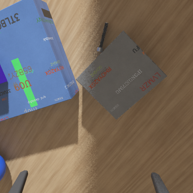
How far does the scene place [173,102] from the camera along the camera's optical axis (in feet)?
1.000

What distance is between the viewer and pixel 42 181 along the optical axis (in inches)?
14.66

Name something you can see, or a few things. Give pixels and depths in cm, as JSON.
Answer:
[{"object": "box", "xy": [120, 75], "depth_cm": 25.4}, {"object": "bolt", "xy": [101, 41], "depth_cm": 28.8}]

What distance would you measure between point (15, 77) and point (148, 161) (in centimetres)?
24.3

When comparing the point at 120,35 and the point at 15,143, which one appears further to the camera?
the point at 15,143

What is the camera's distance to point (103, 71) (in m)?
0.255

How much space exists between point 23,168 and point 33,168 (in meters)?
0.020

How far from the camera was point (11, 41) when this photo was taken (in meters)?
0.256

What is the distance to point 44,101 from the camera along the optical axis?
27.2 cm

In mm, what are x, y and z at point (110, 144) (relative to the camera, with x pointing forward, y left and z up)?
(335, -22, -79)

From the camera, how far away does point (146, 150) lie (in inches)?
12.98

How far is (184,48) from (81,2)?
0.155 metres

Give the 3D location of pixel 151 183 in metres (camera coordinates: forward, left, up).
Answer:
(0.344, -0.091, -0.144)

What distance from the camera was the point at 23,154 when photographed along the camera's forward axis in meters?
0.362

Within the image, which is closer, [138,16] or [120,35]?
[120,35]

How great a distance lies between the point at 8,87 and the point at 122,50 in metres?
0.161

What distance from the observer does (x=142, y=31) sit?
11.21 inches
